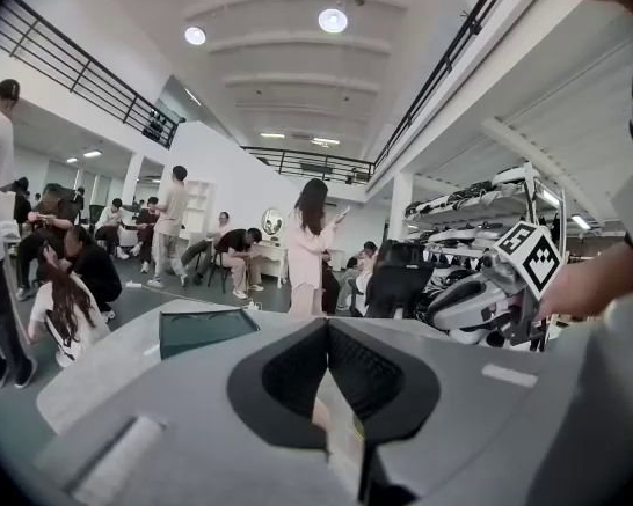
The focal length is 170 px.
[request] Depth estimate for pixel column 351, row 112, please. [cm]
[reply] 533.6 centimeters
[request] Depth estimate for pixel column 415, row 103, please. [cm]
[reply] 223.1 centimeters
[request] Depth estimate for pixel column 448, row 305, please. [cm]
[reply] 22.6 centimeters
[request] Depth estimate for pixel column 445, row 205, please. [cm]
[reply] 156.7 centimeters
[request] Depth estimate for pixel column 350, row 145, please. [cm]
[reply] 643.1 centimeters
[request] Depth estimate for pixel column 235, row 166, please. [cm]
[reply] 374.9 centimeters
